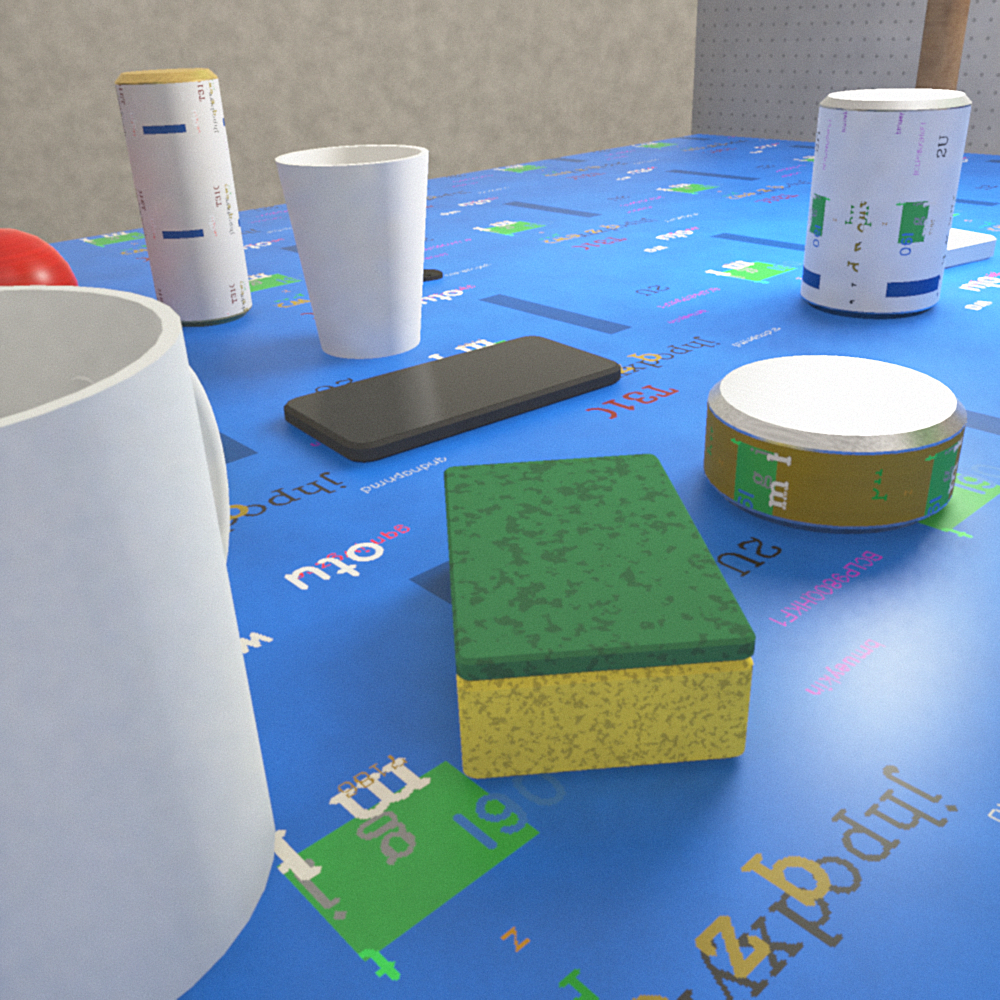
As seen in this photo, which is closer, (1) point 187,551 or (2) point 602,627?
(1) point 187,551

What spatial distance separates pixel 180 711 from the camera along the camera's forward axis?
6.36 inches

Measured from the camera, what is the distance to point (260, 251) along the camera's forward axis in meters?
0.74

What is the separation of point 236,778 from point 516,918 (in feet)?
0.20

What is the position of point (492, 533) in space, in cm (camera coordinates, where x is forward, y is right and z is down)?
(25.6, -0.2, 0.9)

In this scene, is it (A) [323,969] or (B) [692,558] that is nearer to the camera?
(A) [323,969]

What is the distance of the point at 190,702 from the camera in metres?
0.16

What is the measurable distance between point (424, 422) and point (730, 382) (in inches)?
4.84

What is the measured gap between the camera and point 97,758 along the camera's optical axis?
149mm

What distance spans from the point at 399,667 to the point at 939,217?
40.0 centimetres

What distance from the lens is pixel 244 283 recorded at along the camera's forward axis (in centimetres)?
56.9

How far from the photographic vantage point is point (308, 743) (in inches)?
9.30

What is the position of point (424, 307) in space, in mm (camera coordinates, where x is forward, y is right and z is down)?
(583, -45, -115)

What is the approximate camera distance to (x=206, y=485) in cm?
17.0

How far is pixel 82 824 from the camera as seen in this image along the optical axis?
0.15 meters

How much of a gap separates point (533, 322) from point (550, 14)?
3.56 m

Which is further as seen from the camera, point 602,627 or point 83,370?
point 602,627
